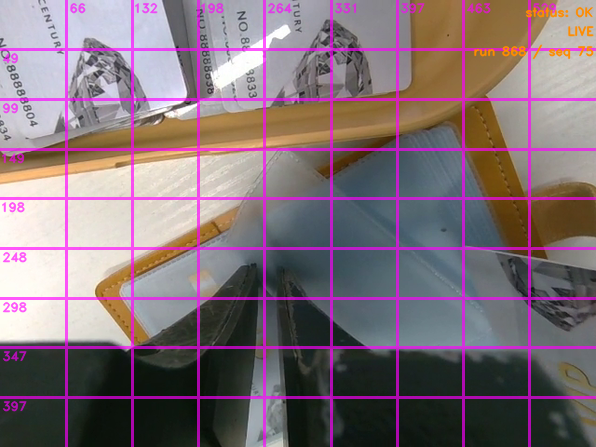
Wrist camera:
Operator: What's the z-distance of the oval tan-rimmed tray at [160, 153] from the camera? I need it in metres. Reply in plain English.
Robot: I'd say 0.103m.
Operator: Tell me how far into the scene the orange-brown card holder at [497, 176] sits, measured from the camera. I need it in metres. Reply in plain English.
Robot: That's 0.137m.
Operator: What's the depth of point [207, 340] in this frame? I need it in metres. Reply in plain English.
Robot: Close to 0.079m.
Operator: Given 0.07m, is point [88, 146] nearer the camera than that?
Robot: no
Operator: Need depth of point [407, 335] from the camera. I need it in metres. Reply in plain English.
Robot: That's 0.154m.
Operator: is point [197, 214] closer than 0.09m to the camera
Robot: no
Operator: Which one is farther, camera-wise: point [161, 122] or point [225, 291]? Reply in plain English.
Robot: Point [161, 122] is deeper.
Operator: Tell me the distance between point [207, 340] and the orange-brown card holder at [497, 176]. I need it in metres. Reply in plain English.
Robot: Around 0.110m.
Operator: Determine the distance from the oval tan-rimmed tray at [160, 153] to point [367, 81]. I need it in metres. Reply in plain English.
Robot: I'd say 0.067m.
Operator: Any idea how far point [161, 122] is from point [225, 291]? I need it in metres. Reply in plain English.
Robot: The distance is about 0.065m.
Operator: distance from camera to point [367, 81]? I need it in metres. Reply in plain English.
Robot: Maybe 0.126m.
